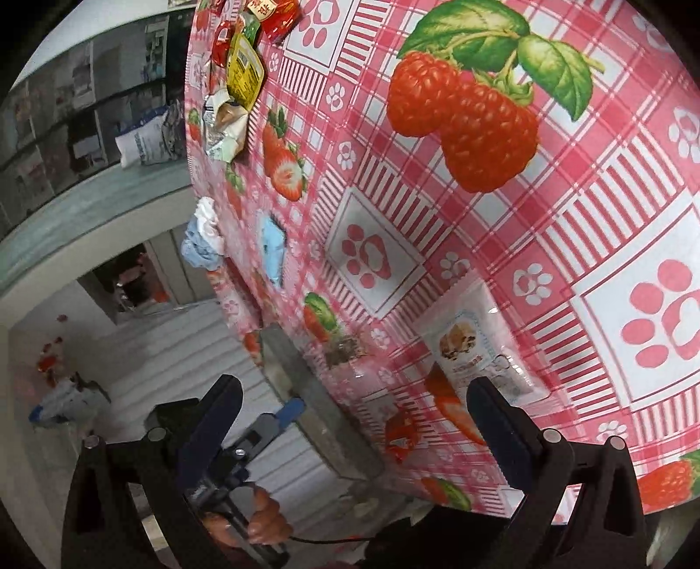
Input: Tell me how far into the scene pixel (344, 506) sits, measured from the camera. (in m)
Output: 1.38
Input: Given pixel (437, 213) and pixel (360, 311), return the one farther from the camera.
Output: pixel (360, 311)
Input: Is pixel (362, 507) nearer the camera than pixel (304, 75), or is it the reverse?
Output: pixel (304, 75)
Input: Camera-to-pixel (142, 275) range? (in m)
Output: 1.60
Input: So how far away from us is pixel (176, 321) in this picture? (in m)
Output: 1.88
Input: Can you measure pixel (176, 321) to pixel (344, 506)? (in m)
Output: 1.89
